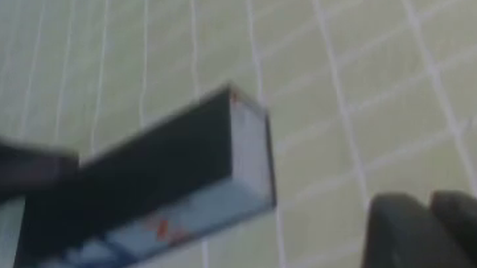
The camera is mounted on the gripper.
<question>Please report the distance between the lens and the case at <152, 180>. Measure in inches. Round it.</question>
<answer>18 inches</answer>
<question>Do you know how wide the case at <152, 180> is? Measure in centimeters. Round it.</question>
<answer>7 centimeters</answer>
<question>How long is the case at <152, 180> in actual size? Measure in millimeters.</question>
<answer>175 millimeters</answer>
